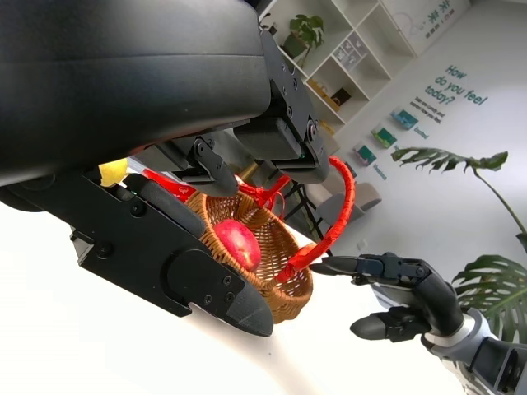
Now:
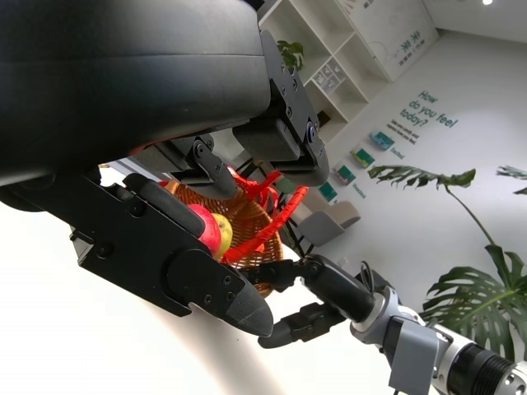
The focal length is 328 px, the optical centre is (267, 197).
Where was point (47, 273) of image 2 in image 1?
[75, 301]
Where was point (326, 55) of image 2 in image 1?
[347, 29]
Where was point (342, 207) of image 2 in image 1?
[362, 189]
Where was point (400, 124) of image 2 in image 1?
[425, 102]
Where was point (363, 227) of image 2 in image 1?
[384, 210]
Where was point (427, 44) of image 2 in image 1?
[457, 13]
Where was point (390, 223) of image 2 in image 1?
[412, 205]
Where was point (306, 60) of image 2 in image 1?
[326, 35]
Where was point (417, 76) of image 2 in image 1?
[444, 49]
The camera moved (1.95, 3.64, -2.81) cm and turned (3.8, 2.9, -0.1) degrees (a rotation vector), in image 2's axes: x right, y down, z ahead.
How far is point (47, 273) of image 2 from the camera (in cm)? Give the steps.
Match in image 1: (75, 301)
Lens distortion: small
With the camera's turn undone = (75, 301) rotated by (-3.8, -2.9, 0.1) degrees = (47, 329)
Parallax in y = 329 − 273 = 56 px
Pixels from centre = 329 − 197 = 132 px
Depth = (focal length × move down − pixels from centre × move ahead) ÷ parallax = (328 × 3.64 − 132 × (-2.81)) ÷ 56 = (1193.92 − (-370.92)) ÷ 56 = 1564.84 ÷ 56 = 27.9 cm
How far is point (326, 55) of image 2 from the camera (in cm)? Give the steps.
Match in image 1: (347, 29)
Lens distortion: small
With the camera's turn undone = (347, 29) rotated by (-3.8, -2.9, 0.1) degrees = (328, 57)
Parallax in x = 328 − 326 = 2 px, too small to triangulate
Estimated depth ≈ 373.0 cm
